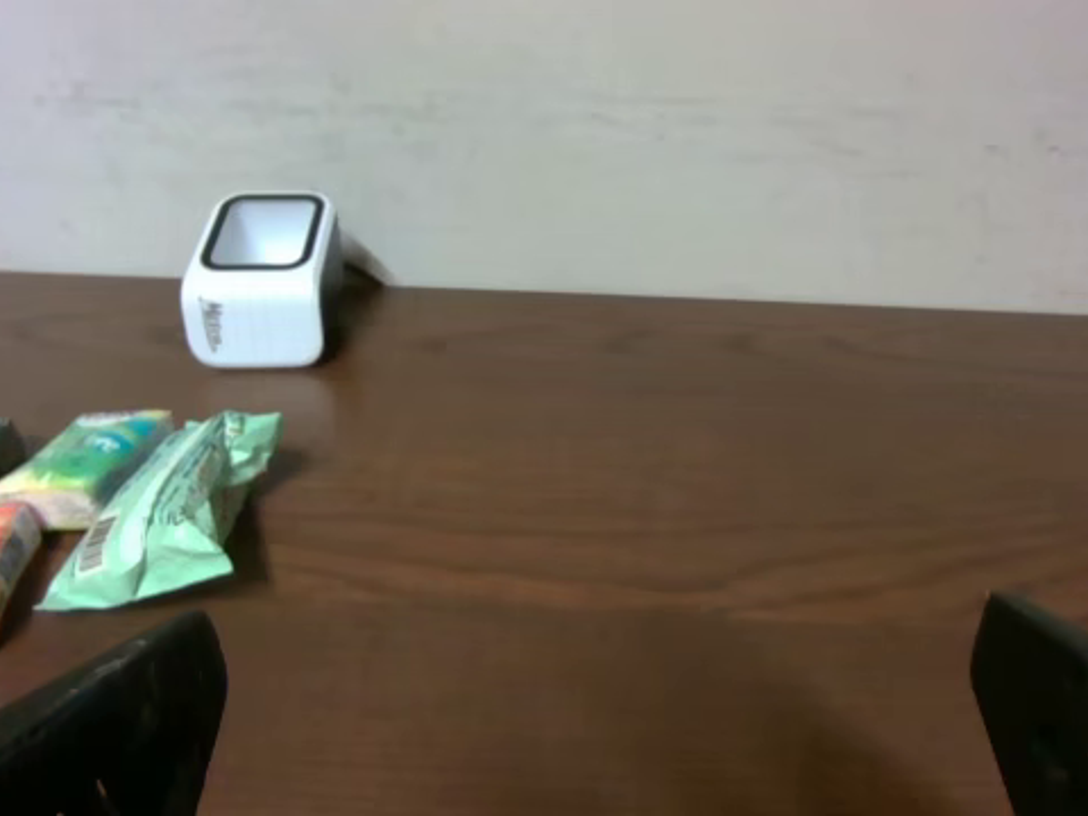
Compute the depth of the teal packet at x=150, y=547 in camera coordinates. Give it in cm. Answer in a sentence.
The distance from the camera to the teal packet at x=150, y=547 is 29.8 centimetres.

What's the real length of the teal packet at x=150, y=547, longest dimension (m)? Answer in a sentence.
Lengthwise, the teal packet at x=150, y=547 comes in at around 0.105 metres.

